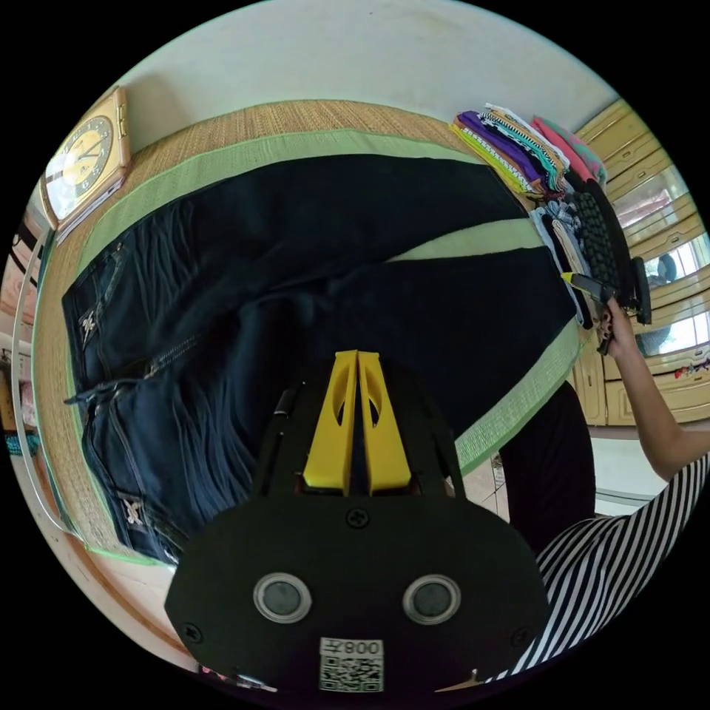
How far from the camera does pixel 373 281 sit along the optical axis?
0.21m

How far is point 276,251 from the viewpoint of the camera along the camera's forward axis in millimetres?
191

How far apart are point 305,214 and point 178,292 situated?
0.17 m

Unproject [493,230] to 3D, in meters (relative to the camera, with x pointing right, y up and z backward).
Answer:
(0.252, 0.247, -0.296)

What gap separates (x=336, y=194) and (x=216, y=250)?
164mm

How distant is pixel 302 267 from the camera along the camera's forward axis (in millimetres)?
195

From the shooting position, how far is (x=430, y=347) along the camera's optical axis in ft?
0.71

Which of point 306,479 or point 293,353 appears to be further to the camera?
point 293,353

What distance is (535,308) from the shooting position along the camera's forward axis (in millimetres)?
277

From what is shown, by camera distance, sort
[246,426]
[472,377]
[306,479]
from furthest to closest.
[472,377], [246,426], [306,479]

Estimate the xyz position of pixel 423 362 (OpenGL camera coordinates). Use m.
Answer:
(0.067, 0.000, -0.212)

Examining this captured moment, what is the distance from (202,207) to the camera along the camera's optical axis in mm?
171

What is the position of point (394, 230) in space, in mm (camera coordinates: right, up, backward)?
(44, 167, -232)

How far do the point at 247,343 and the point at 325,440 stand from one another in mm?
142

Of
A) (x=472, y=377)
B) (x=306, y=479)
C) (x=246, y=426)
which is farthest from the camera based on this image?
(x=472, y=377)

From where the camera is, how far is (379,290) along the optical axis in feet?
0.70

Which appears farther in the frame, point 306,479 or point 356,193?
point 356,193

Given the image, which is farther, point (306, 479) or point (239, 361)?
point (239, 361)

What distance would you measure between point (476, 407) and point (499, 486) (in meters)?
1.01

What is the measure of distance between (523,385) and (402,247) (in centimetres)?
26.2

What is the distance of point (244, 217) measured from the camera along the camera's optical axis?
185mm

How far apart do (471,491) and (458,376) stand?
89.5 centimetres

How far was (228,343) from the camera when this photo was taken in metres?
0.17
